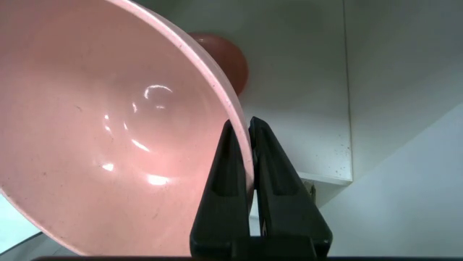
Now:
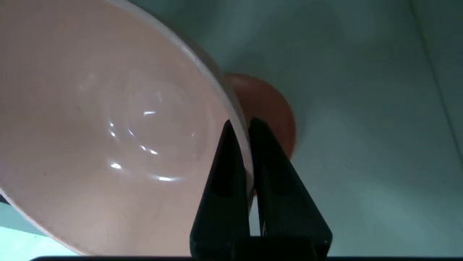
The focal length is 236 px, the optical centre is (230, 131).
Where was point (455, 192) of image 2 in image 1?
[337, 113]
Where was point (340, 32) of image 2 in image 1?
[287, 12]
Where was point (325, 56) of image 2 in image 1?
[274, 28]
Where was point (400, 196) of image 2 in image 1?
[307, 115]
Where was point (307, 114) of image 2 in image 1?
[258, 66]
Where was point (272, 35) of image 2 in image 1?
[239, 9]
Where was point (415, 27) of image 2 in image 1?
[337, 13]
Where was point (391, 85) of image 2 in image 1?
[314, 51]
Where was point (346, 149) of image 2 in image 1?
[280, 88]
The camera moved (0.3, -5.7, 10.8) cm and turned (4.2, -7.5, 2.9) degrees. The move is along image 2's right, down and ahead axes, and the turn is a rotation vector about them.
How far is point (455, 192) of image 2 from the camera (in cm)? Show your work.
In image 1: (337, 113)
Lens distortion: small
Corrected for the turn = (337, 113) rotated by (-4.2, 7.5, -2.9) degrees = (376, 123)
Parallax in x = 376 − 455 = -79 px
Pixels from centre = 376 − 230 = 146 px
Depth = (focal length × move right − pixels from centre × move ahead) ÷ parallax = (236 × 0.3 − 146 × 10.8) ÷ (-79) = (70.8 − 1576.8) ÷ (-79) = -1506 ÷ (-79) = 19.1 cm
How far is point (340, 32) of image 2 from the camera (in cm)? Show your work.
In image 1: (287, 12)
Lens distortion: small
Corrected for the turn = (287, 12) rotated by (-4.2, 7.5, -2.9) degrees = (313, 25)
Parallax in x = 313 − 340 = -27 px
Pixels from centre = 313 − 230 = 83 px
Depth = (focal length × move right − pixels from centre × move ahead) ÷ parallax = (236 × 0.3 − 83 × 10.8) ÷ (-27) = (70.8 − 896.4) ÷ (-27) = -825.6 ÷ (-27) = 30.6 cm
